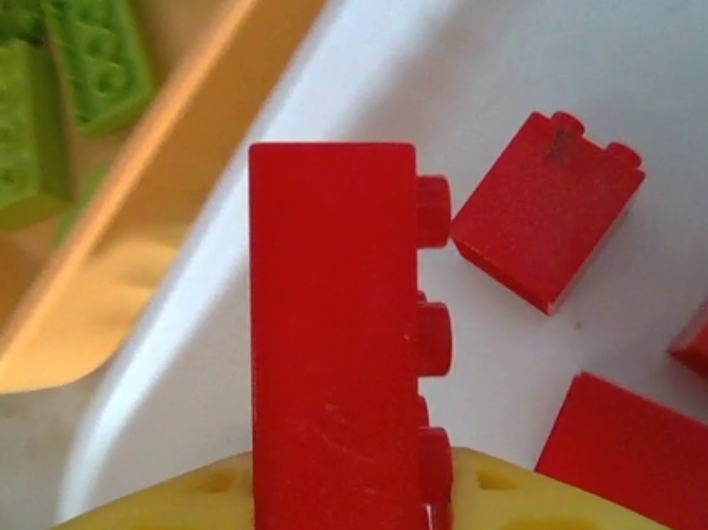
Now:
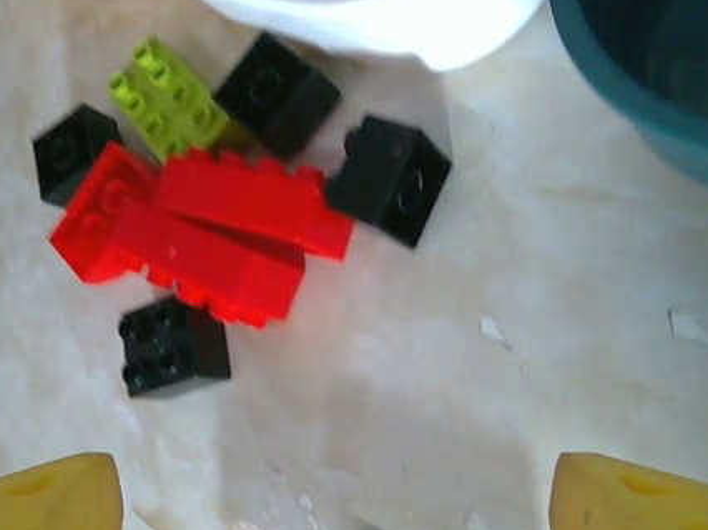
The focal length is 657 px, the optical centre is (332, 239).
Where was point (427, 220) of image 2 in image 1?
out of view
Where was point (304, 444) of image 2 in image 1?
out of view
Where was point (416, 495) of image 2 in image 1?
out of view
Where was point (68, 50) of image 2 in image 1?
out of view
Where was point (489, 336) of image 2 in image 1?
out of view
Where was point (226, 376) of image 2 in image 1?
out of view
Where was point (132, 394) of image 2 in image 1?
out of view
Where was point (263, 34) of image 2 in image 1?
out of view
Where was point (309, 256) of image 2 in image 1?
out of view
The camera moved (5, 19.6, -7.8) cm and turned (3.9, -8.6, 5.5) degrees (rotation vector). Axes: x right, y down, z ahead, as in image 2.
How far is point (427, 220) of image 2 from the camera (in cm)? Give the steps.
Match in image 1: out of view, so can't triangulate
Depth ~ 21.0 cm
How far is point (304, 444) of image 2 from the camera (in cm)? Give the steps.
Match in image 1: out of view, so can't triangulate
Depth ~ 21.3 cm
